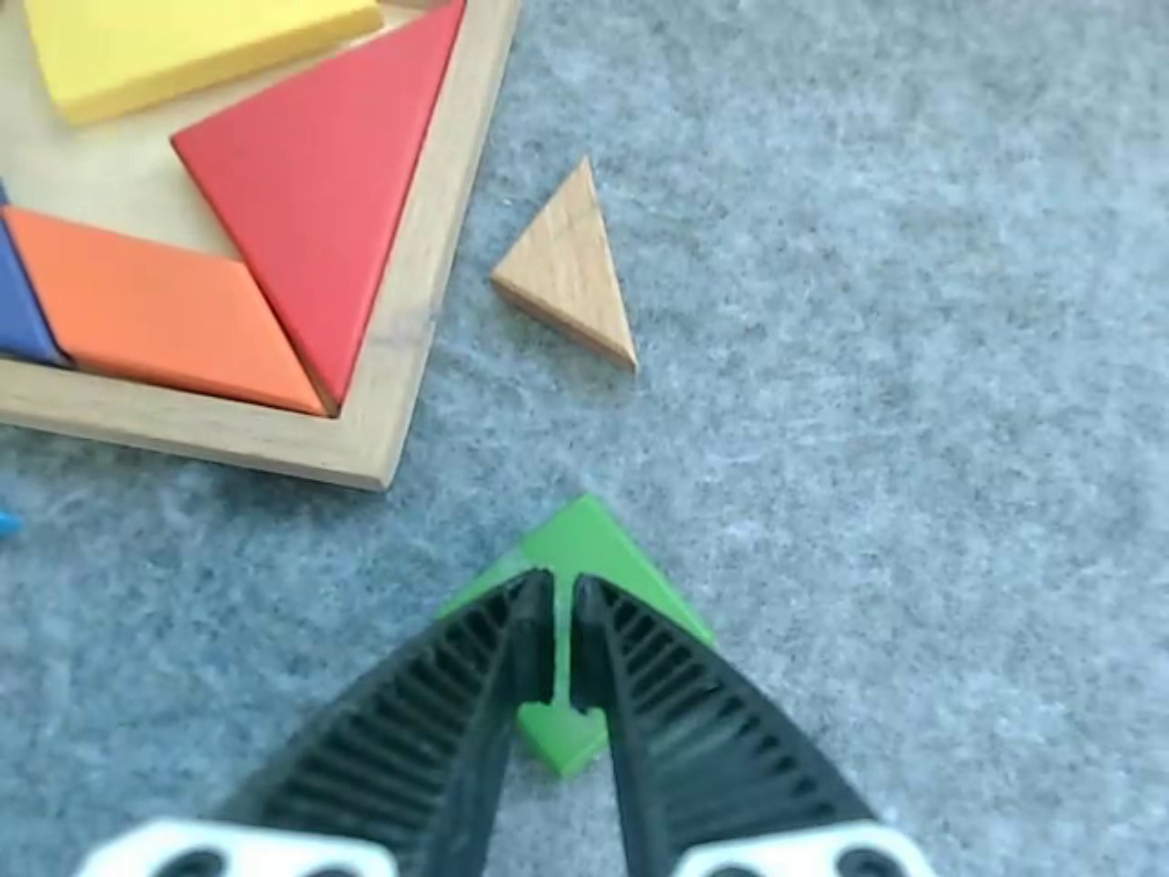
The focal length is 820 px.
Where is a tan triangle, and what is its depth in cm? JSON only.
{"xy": [570, 274], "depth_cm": 16.1}
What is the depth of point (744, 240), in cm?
17.5
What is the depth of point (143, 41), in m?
0.169
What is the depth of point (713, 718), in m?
0.094
